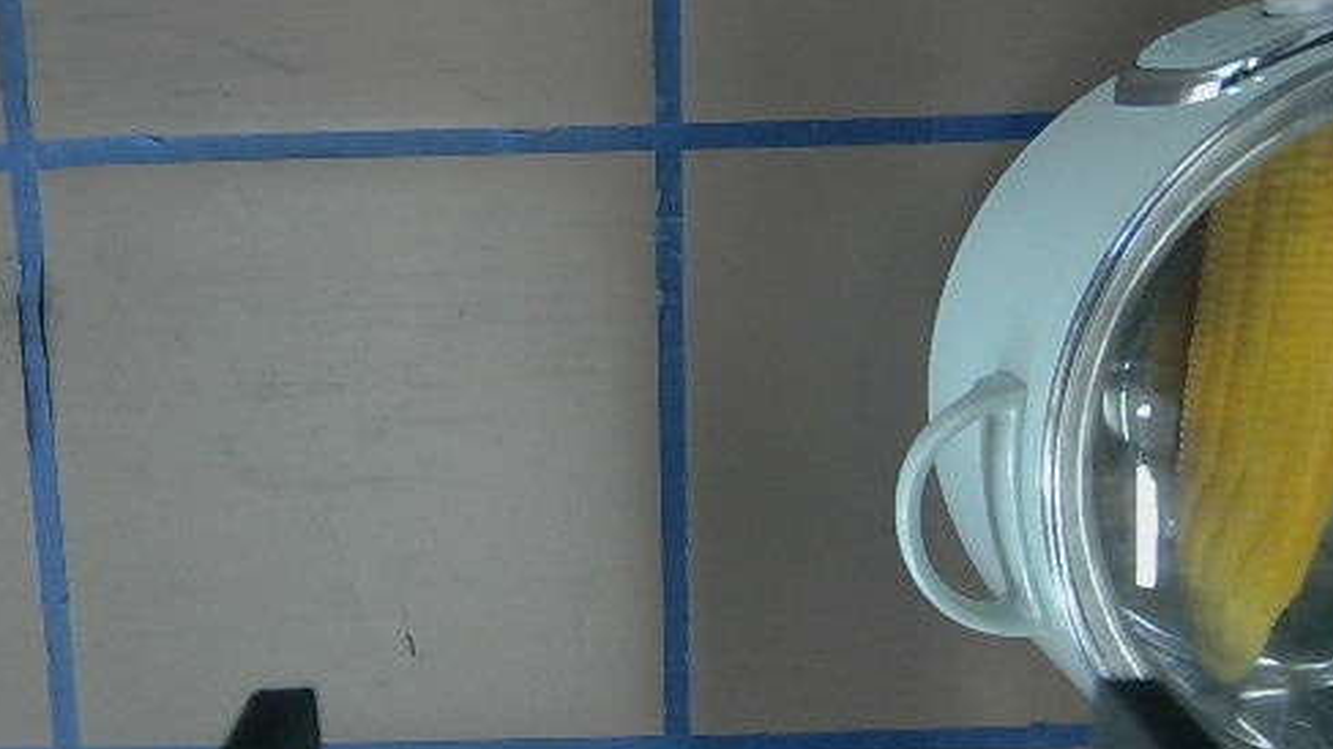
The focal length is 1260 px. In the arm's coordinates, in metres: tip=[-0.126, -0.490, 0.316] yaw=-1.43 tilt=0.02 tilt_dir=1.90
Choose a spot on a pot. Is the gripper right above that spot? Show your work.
Pot: pixel (1028, 310)
Where the gripper would land: (644, 320)
Offset right in the picture ≈ 0.110 m
Offset up in the picture ≈ 0.020 m
Picture right, in the arm's axes = (cos(yaw), sin(yaw)) = (cos(-1.43), sin(-1.43)) = (0.140, -0.990)
Picture up, in the arm's axes = (-sin(yaw), cos(yaw)) = (0.990, 0.140)
Move = offset right · picture right + offset up · picture up = 0.110 · (0.140, -0.990) + 0.020 · (0.990, 0.140) = (0.035, -0.106) m
Goal = tip + move = (-0.126, -0.490) + (0.035, -0.106) = (-0.091, -0.596) m
Length of the move = √(0.035² + (-0.106)²) = 0.112 m
Lined up (within 0.02 m)? 0.112 ≥ 0.02, so no
